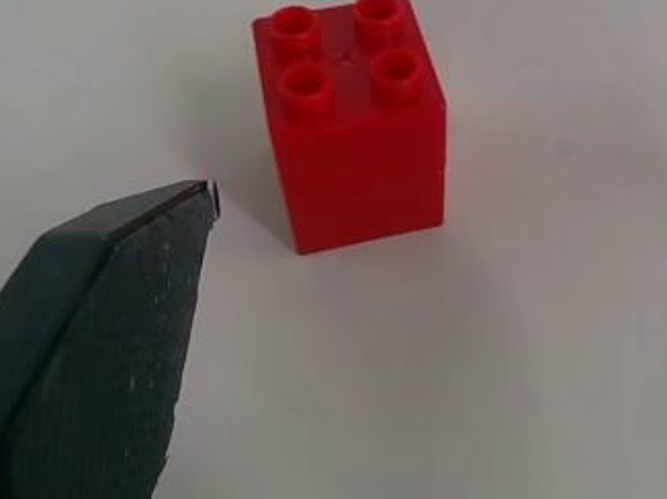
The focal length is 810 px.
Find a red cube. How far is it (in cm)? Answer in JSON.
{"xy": [350, 119], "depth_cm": 13.6}
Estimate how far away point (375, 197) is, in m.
0.15
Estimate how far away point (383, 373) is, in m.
0.14
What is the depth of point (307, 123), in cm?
13.6
